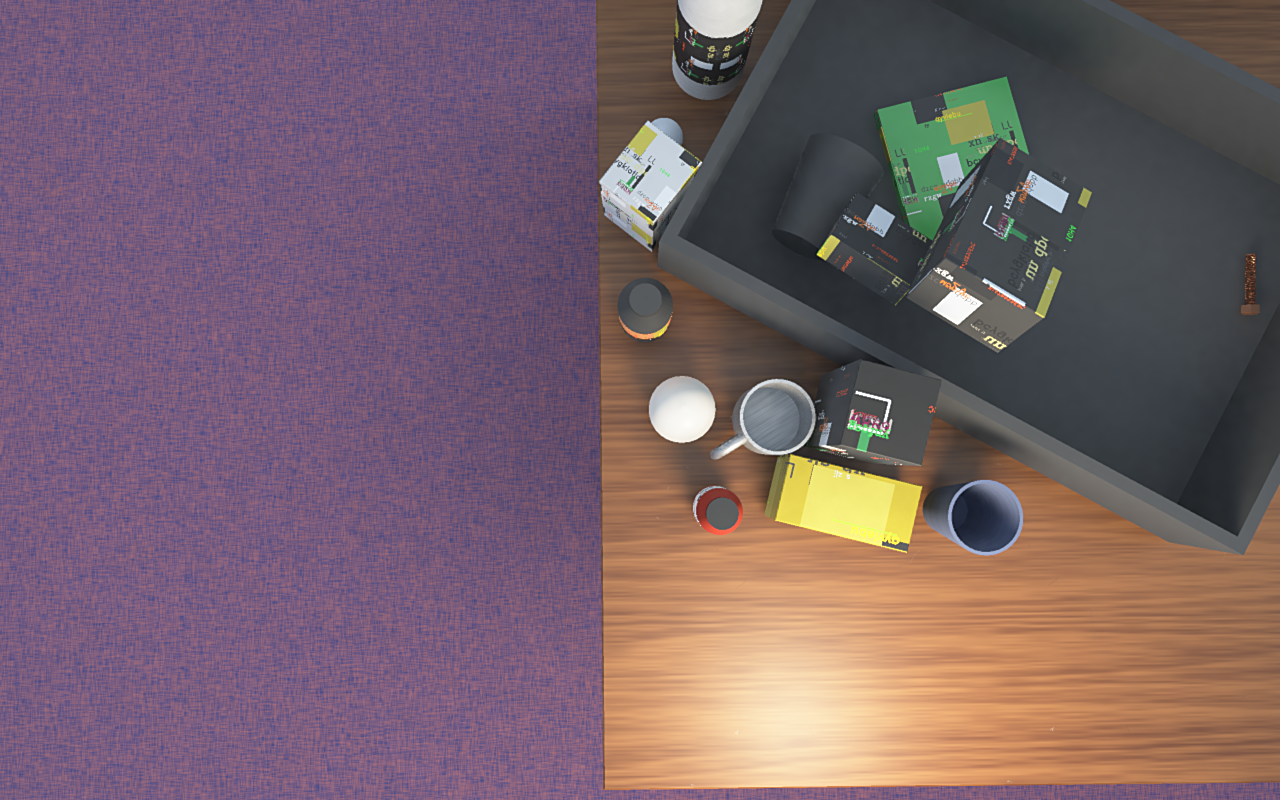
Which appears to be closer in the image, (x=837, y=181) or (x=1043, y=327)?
(x=837, y=181)

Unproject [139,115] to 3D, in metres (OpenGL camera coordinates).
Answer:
(-0.952, 0.541, -1.784)

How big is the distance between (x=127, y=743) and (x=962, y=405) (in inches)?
64.20

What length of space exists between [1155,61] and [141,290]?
5.508 feet

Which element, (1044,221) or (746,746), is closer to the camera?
(1044,221)

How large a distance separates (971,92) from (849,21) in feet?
0.487

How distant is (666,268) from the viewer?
3.168 ft

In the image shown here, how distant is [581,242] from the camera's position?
5.807ft

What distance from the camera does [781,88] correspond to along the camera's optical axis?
0.989 m

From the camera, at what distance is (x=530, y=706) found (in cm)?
172.3

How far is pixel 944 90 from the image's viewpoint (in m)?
0.989

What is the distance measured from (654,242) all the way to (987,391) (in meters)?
0.377

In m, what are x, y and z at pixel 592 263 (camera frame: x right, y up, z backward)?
(-0.090, 0.257, -1.768)

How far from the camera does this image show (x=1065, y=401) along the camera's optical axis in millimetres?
971

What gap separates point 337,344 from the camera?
5.774ft

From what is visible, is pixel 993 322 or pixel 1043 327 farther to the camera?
pixel 1043 327

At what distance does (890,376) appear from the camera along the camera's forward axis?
80.0cm
